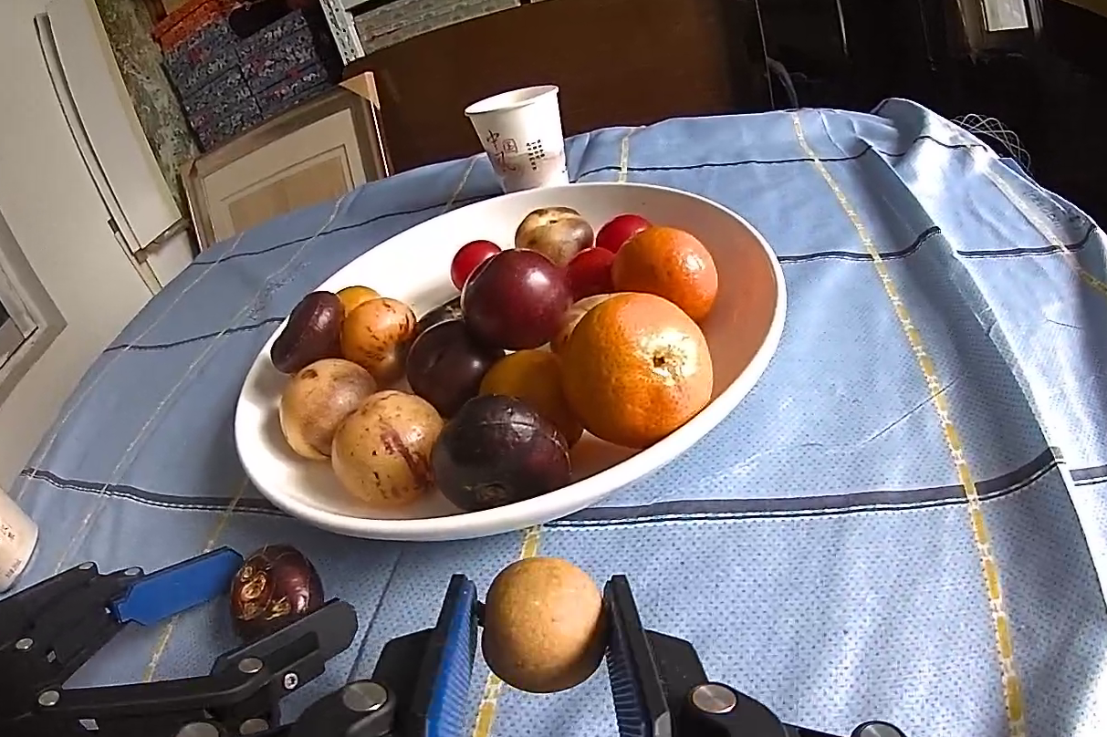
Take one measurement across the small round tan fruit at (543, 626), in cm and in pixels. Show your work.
True span ≈ 2.9 cm
Opposite edges: (543, 556), (543, 693)
Apparent span = 693 − 556 = 137 px
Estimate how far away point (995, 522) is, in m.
0.143
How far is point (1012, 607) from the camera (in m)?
0.122
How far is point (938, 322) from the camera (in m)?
0.210
